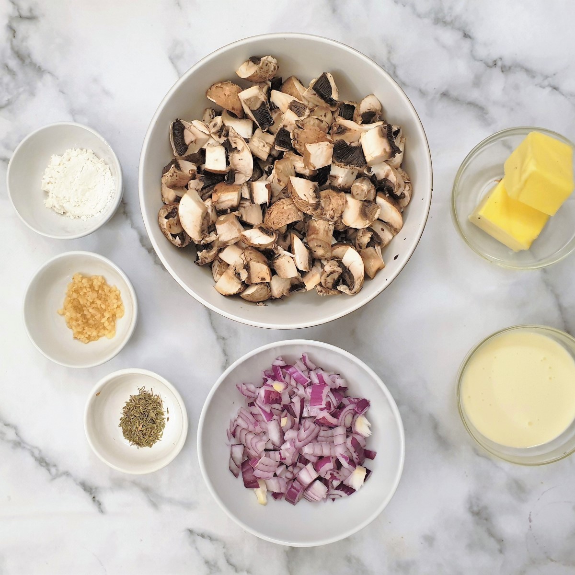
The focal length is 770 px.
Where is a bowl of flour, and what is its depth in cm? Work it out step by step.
Location: (65, 180)
Opposite edges: (27, 137), (103, 224)
Apparent size = √((103 - 27)² + (224 - 137)²) = 116 px
True size ≈ 9.6 cm
Depth = focal length · true size / apparent size = 770 · 9.6 / 116 = 63.7 cm
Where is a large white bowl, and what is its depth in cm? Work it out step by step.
Location: (304, 68)
Opposite edges: (240, 321), (323, 38)
Apparent size = √((323 - 240)² + (321 - 38)²) = 295 px
True size ≈ 21.6 cm
Depth = focal length · true size / apparent size = 770 · 21.6 / 295 = 56.4 cm
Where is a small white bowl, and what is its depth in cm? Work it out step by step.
Location: (303, 513)
Opposite edges: (201, 415), (396, 488)
Apparent size = √((396 - 201)² + (488 - 415)²) = 208 px
True size ≈ 16.5 cm
Depth = focal length · true size / apparent size = 770 · 16.5 / 208 = 61.1 cm
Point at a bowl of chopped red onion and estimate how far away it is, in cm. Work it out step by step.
Location: (301, 443)
Opposite edges: (222, 374), (380, 511)
Apparent size = √((380 - 222)² + (511 - 374)²) = 209 px
True size ≈ 16.6 cm
Depth = focal length · true size / apparent size = 770 · 16.6 / 209 = 61.2 cm
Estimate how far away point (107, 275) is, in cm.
65.5
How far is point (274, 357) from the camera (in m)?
0.62
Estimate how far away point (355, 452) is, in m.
0.61
